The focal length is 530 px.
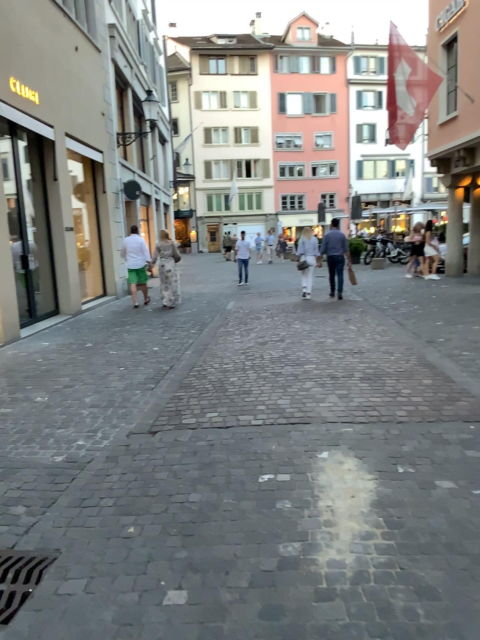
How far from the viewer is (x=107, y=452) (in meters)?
3.52

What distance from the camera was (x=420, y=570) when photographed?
210 cm

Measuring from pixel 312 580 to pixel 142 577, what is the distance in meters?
0.70

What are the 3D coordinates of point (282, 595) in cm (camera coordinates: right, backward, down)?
(16, -200, 106)

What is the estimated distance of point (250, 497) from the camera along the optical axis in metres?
2.77

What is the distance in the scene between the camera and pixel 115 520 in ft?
8.73

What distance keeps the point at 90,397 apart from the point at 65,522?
211cm

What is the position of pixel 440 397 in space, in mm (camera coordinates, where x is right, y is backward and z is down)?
(1602, -4234, 674)

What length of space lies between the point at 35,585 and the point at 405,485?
72.5 inches

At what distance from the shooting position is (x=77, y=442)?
3.70 meters

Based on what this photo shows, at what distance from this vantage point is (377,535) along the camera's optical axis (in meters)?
2.35

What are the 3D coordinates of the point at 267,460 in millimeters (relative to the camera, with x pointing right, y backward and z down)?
(174, -3232, 895)

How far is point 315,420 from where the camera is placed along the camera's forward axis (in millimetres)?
3898

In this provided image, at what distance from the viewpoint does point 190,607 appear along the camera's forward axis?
1.98 m

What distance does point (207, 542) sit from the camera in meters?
2.39

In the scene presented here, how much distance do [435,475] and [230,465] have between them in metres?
1.17
